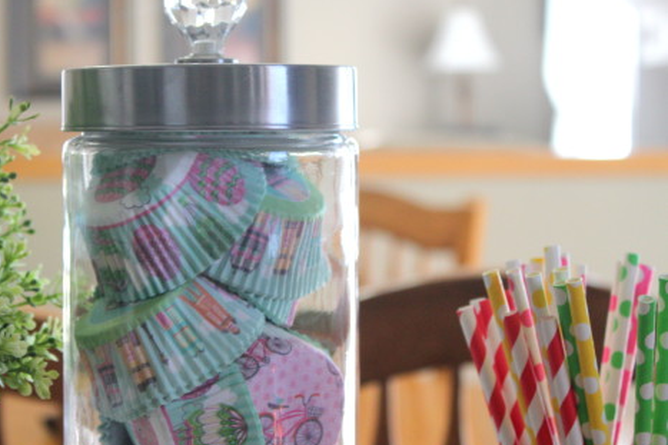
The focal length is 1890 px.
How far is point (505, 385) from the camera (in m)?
0.735
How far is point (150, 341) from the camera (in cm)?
68.3
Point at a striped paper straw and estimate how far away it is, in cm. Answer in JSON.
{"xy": [514, 385], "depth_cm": 73.4}
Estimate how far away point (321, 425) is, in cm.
70.4
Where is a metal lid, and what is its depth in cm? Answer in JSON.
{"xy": [208, 79], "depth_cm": 67.0}
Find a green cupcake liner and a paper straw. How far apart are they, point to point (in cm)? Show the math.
Green cupcake liner: pixel (163, 345), depth: about 68.1 cm
Paper straw: pixel (628, 389), depth: about 76.2 cm
Gap across the image: about 18.7 cm
Depth gap = 76.2 - 68.1 = 8.1 cm
Distance = sqrt(gap across the image^2 + depth gap^2) = sqrt(18.7^2 + 8.1^2) = 20.4 cm
